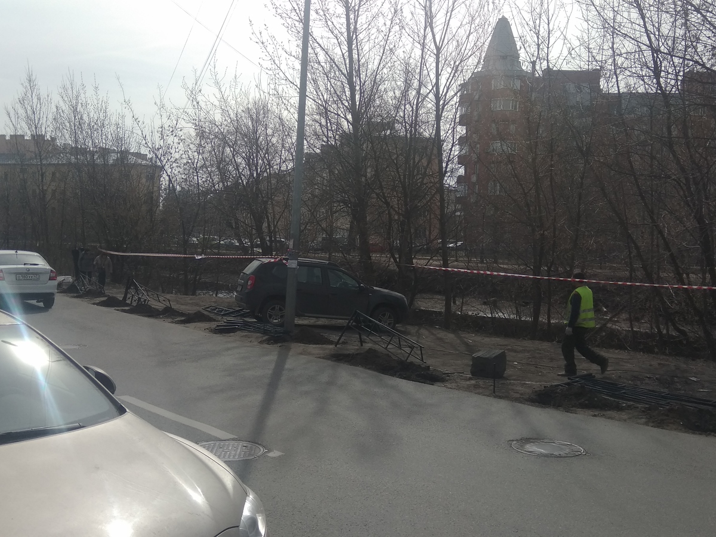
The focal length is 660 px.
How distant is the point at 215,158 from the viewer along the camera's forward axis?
28.9 metres

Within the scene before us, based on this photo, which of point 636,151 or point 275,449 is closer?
point 275,449

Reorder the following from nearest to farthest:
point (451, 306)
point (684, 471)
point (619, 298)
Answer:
1. point (684, 471)
2. point (619, 298)
3. point (451, 306)

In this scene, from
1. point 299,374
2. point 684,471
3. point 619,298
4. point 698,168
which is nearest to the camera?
point 684,471

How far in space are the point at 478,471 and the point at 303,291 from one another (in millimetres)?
11153

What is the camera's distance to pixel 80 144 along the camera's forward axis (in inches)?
1413

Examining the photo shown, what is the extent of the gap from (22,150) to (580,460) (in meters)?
48.5

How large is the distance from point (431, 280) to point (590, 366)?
36.5 ft

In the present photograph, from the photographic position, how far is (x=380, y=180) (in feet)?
68.4

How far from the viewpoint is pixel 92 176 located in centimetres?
3387

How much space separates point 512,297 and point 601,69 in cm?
666

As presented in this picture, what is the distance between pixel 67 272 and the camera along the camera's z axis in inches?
1449

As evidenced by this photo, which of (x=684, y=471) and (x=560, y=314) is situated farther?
(x=560, y=314)

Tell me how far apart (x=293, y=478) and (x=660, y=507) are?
2.76m

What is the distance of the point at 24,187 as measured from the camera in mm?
41986

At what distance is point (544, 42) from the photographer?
1665 cm

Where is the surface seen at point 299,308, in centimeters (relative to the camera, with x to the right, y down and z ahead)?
(-145, 98, 1646)

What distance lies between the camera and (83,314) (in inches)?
669

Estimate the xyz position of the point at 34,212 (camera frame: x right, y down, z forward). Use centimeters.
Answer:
(-2128, -368, 4399)

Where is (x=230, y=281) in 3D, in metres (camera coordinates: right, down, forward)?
(-6.55, 0.69, 34.20)

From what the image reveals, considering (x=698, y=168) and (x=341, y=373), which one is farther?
(x=698, y=168)

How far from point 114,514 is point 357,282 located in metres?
14.3

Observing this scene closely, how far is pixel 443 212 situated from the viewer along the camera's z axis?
66.4 ft
